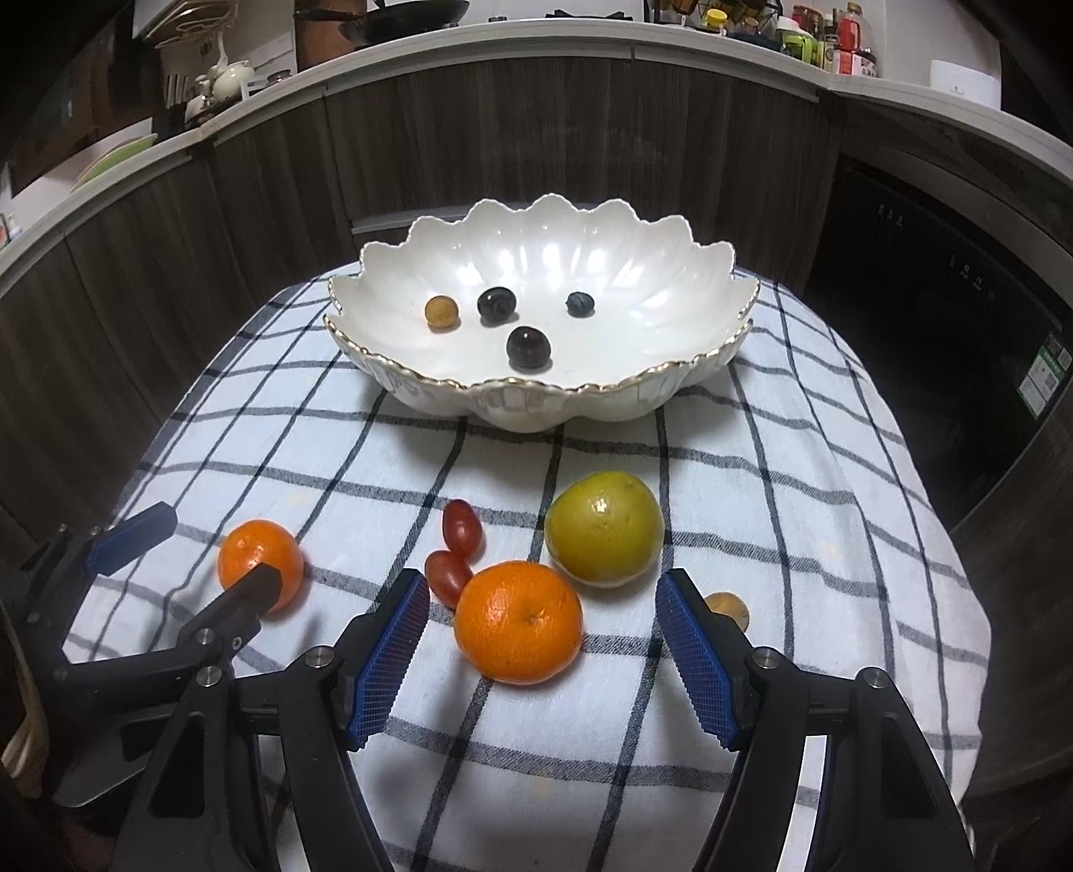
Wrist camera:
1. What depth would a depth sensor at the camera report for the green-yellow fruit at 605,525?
14.5 centimetres
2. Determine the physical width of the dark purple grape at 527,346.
2.7 centimetres
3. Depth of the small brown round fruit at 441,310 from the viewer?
27.6 centimetres
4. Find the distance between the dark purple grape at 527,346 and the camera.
24.3 centimetres
